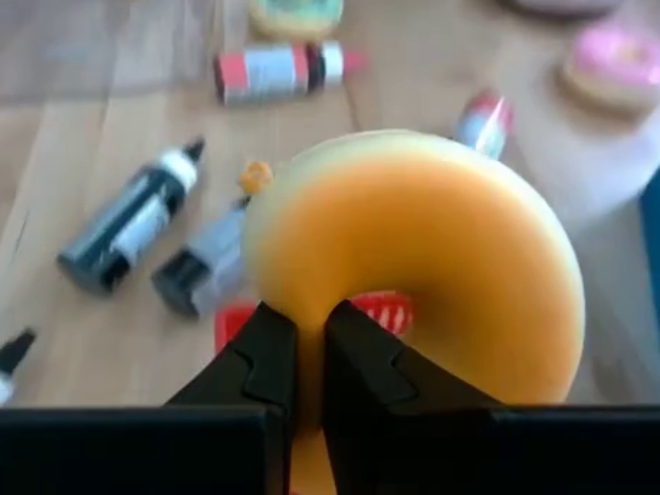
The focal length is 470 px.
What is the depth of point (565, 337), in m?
0.096
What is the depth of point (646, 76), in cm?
34.6
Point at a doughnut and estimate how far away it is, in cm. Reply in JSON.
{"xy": [621, 68], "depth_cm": 34.9}
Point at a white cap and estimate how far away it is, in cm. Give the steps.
Position in the image: (331, 49)
Edge pixels: (331, 43), (336, 82)
Apparent span = √((336 − 331)² + (82 − 43)²) = 39 px
Physical span ≈ 3.0 cm
Distance from the camera = focal length × physical span ÷ apparent span = 470 × 3.0 ÷ 39 = 36.2 cm
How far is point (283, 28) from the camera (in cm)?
39.3
